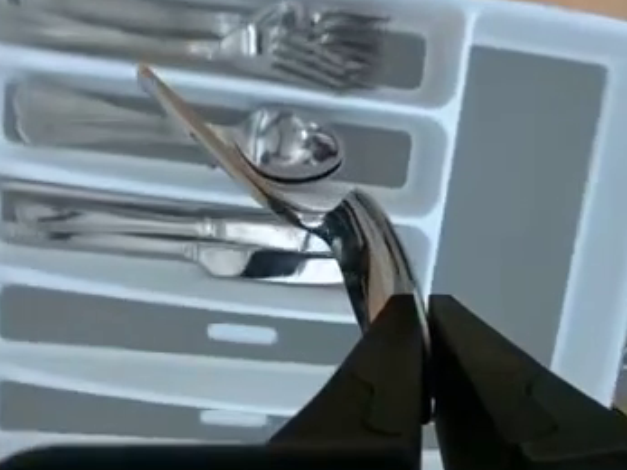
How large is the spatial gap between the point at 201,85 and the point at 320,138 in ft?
0.222

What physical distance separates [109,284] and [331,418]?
1.016 feet

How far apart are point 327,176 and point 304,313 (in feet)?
0.290

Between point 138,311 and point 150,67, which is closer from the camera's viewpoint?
point 150,67

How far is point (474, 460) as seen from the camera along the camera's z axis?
0.068m

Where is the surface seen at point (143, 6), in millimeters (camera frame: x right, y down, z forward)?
(-89, -120, 310)

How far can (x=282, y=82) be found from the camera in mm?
312

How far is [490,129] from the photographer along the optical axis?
0.350 m

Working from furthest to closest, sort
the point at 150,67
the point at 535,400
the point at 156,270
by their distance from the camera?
the point at 156,270
the point at 150,67
the point at 535,400

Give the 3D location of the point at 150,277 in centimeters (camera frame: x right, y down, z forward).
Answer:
(-9.5, 2.5, 35.1)

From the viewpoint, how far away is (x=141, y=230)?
0.348 metres

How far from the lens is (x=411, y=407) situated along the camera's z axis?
65 millimetres

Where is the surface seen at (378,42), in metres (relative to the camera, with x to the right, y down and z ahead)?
(0.035, -0.104, 0.310)

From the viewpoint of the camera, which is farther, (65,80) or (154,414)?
(154,414)

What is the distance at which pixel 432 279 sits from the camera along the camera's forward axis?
36.6cm

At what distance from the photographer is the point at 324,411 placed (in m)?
0.064

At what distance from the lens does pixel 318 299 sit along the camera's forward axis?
361 millimetres

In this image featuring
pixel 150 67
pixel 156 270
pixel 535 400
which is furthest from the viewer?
pixel 156 270

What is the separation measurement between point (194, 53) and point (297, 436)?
29.0cm

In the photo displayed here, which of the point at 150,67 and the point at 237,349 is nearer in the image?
the point at 150,67

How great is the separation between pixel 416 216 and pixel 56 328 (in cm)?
22.2

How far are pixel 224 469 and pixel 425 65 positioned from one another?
305 millimetres

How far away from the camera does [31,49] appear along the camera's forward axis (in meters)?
0.313
